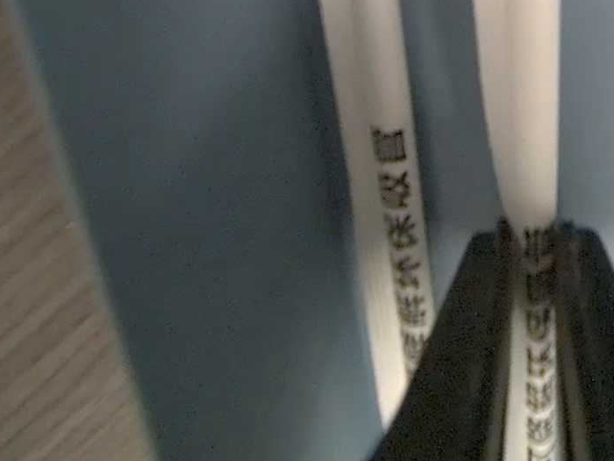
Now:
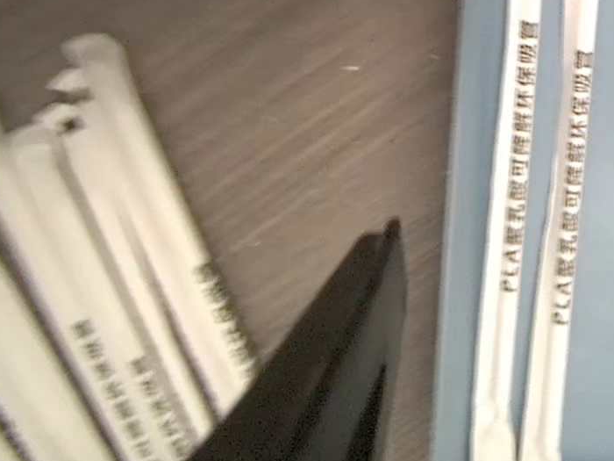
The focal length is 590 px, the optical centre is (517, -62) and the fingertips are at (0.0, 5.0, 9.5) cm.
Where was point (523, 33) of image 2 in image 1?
[378, 154]
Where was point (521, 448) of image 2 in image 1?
out of view
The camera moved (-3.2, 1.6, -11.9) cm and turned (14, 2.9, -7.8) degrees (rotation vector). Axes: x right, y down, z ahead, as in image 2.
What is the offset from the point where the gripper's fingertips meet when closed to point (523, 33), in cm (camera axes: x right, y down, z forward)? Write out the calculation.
Match in image 1: (378, 154)
Lens distortion: small
With the camera's turn undone = (378, 154) rotated by (-14, -2.9, 7.8) degrees = (282, 315)
Shift in y = 315 − 33 = 282 px
Pixels from centre = 315 − (-62) = 377 px
Depth = (focal length × move down − pixels from centre × move ahead) ÷ shift = (590 × 1.6 − 377 × (-11.9)) ÷ 282 = (944 − (-4486.3)) ÷ 282 = 5430.3 ÷ 282 = 19.3 cm
Right of the camera ≈ 0.2 cm
Down from the camera ≈ 2.9 cm
Offset = (right, down, depth) − fingertips = (0.2, 2.9, 19.3) − (0.0, 5.0, 9.5) = (0.2, -2.1, 9.8) cm
If I closed now, would that point be between the fingertips? no
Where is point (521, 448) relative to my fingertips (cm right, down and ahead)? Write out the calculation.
Match in image 1: out of view, so can't triangulate
Estimated depth ≈ 19.9 cm
Right of the camera ≈ 0.1 cm
Down from the camera ≈ 16.1 cm
Offset = (right, down, depth) − fingertips = (0.1, 16.1, 19.9) − (0.0, 5.0, 9.5) = (0.1, 11.1, 10.4) cm
If I closed now, would that point be between the fingertips? no
